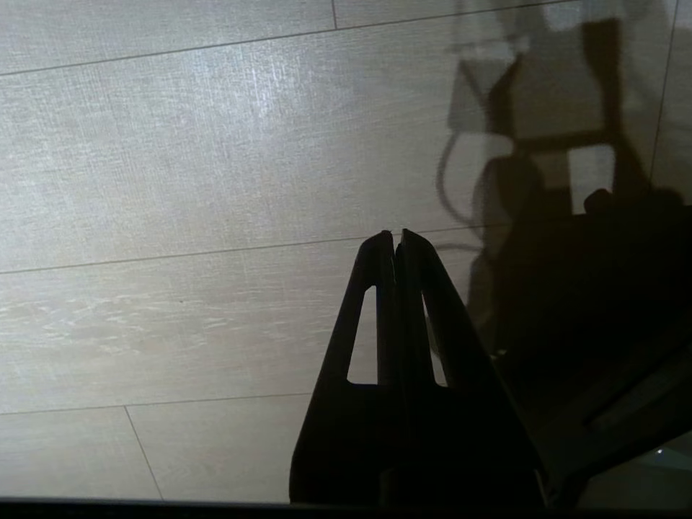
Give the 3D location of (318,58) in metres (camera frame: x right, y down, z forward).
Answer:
(-0.024, -0.179, 0.418)

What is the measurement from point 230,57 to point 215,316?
271 millimetres

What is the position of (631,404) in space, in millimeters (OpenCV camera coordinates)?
(192, 97, 311)

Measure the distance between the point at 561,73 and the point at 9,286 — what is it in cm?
61.4

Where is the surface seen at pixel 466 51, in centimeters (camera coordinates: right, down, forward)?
(10.5, -18.2, 41.0)

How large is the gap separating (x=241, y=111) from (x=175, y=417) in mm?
393

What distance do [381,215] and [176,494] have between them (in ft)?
1.63

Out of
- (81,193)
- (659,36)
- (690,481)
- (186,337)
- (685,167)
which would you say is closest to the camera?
(690,481)

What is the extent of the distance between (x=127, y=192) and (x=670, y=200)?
0.54 metres

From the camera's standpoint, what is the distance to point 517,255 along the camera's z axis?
0.48 meters

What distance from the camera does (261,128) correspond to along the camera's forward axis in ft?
1.46

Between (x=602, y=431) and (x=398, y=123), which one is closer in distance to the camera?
(x=602, y=431)

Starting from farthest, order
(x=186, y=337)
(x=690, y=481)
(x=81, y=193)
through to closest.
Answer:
1. (x=186, y=337)
2. (x=81, y=193)
3. (x=690, y=481)

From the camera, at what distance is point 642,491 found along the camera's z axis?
0.980 feet

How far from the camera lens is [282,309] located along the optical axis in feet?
1.71

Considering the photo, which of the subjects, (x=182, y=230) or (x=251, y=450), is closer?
(x=182, y=230)

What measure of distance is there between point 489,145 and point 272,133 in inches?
8.06

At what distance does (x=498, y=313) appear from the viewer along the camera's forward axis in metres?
0.51

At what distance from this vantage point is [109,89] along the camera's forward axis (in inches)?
17.26

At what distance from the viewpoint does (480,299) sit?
504mm

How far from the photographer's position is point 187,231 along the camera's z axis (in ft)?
1.61

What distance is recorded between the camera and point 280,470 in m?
0.62
